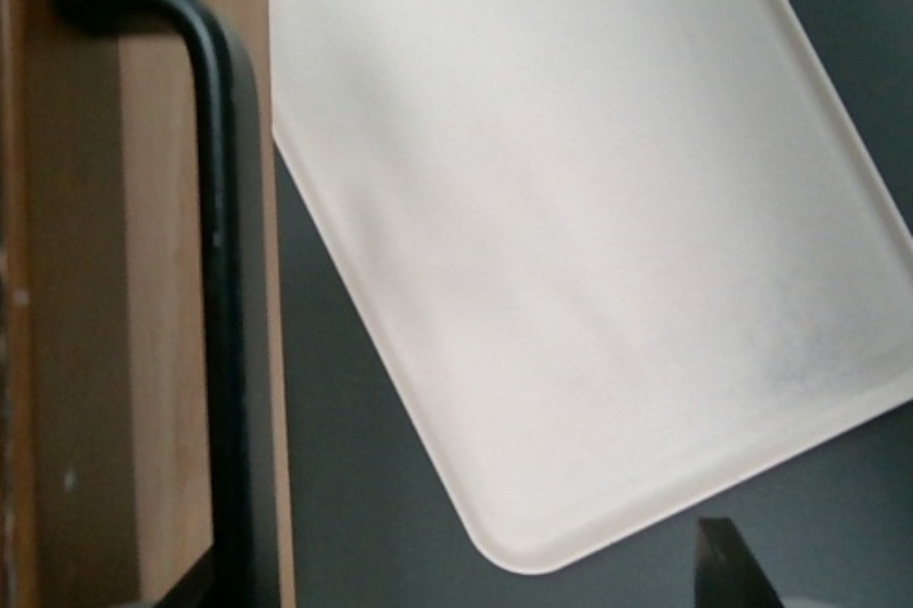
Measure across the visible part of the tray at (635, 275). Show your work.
Real span ≈ 27.0 cm
Edge pixels: (341, 270), (806, 43)
Apparent span = √((806 − 341)² + (270 − 43)²) = 517 px
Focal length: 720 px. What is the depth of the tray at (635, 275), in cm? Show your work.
Distance from the camera = focal length × real span / apparent span = 720 × 27.0 / 517 = 37.6 cm
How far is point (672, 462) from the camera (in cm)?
37.1
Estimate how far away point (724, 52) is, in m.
0.370
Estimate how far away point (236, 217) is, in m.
0.119
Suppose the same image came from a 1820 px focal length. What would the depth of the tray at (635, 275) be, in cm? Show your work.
Distance from the camera = focal length × real span / apparent span = 1820 × 27.0 / 517 = 95.0 cm
